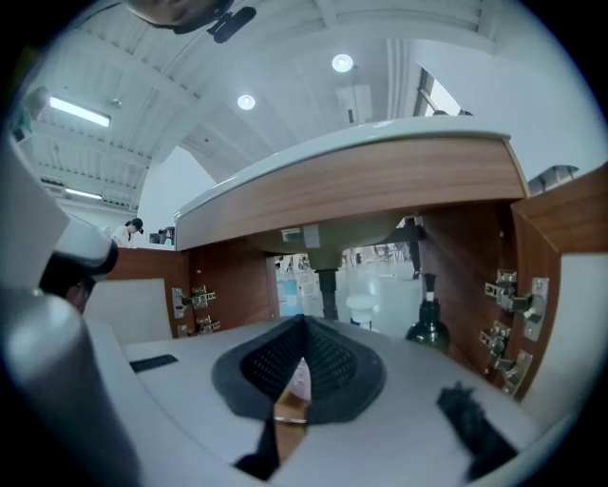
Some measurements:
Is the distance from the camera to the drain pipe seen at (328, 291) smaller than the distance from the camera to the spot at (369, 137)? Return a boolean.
False
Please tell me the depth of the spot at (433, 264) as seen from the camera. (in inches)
12.4 inches.
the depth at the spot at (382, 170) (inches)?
4.4 inches.
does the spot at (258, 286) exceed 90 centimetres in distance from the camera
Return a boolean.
False
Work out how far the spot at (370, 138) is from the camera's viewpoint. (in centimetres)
11.4 centimetres.
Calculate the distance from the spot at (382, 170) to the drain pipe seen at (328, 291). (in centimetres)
24.8 centimetres.
